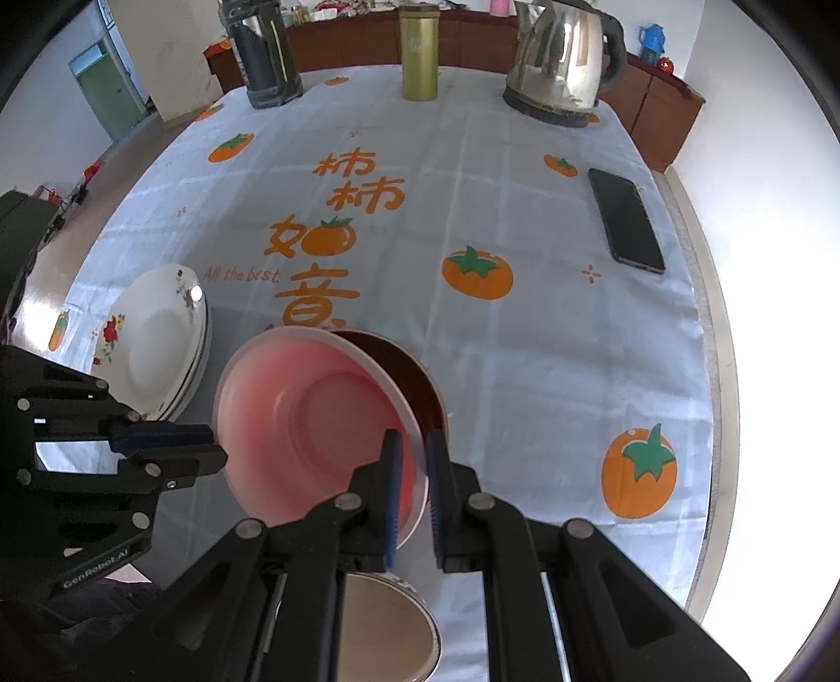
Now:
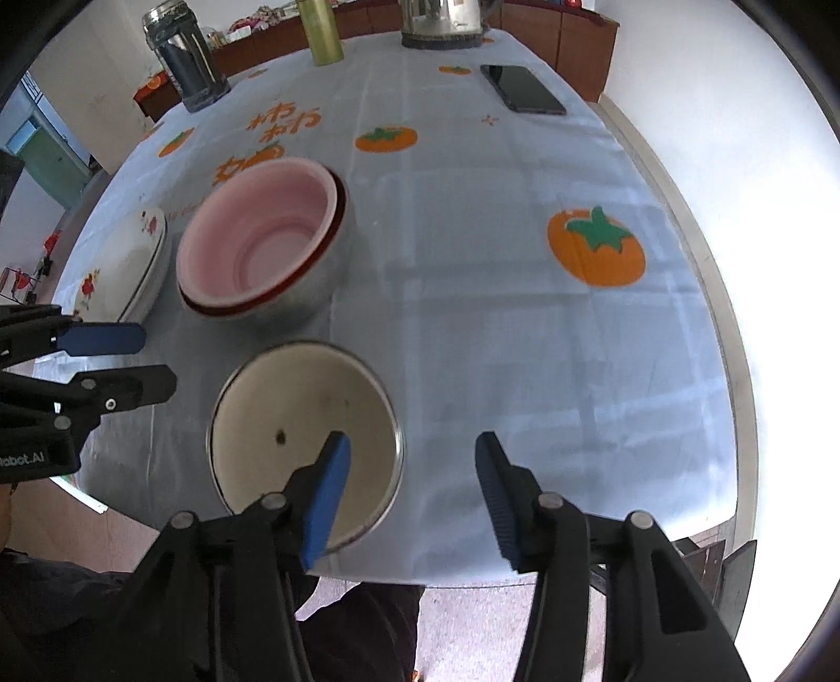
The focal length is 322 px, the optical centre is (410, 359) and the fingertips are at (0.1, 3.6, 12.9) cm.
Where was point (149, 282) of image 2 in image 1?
[191, 382]
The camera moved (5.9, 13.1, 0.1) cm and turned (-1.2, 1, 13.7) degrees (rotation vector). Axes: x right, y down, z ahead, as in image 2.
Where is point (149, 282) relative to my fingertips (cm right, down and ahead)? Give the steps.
Match in image 1: (191, 382)
Lens distortion: too large to triangulate
Depth by eye ≈ 20.8 cm
Right of the camera ≈ -23.0 cm
Down from the camera ≈ -6.8 cm
Offset = (right, down, depth) − fingertips = (-23.0, -6.8, 20.8) − (0.1, 3.6, 12.9) = (-23.1, -10.4, 7.9) cm
Between the fingers? no
